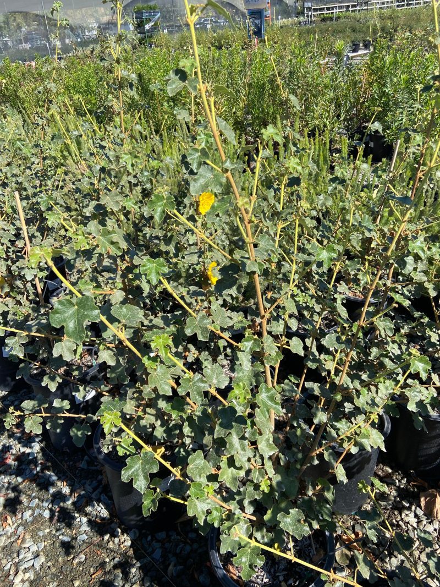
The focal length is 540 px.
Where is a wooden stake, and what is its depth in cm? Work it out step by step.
Location: (27, 242)
Edge pixels: (15, 191), (42, 305)
Apparent span = √((42 - 15)² + (305 - 191)²) = 117 px
Real span ≈ 31.2 cm
Distance = focal length × real span / apparent span = 540 × 31.2 / 117 = 144.0 cm
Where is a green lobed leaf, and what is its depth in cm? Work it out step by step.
Location: (75, 316)
Edge pixels: (51, 324), (97, 307)
Apparent span = √((97 - 51)² + (324 - 307)²) = 49 px
Real span ≈ 8.1 cm
Distance = focal length × real span / apparent span = 540 × 8.1 / 49 = 89.3 cm
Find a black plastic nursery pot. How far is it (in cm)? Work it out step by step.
Location: (134, 497)
Edge pixels: (93, 435), (166, 527)
Apparent span = √((166 - 93)² + (527 - 435)²) = 117 px
Real span ≈ 29.9 cm
Distance = focal length × real span / apparent span = 540 × 29.9 / 117 = 138.0 cm
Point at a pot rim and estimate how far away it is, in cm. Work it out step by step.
Location: (64, 382)
Edge pixels: (26, 383), (103, 364)
Apparent span = √((103 - 26)² + (383 - 364)²) = 79 px
Real span ≈ 23.6 cm
Distance = focal length × real span / apparent span = 540 × 23.6 / 79 = 161.3 cm
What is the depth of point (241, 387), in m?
0.960
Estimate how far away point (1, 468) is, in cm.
166.5
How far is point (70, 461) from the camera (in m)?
1.648
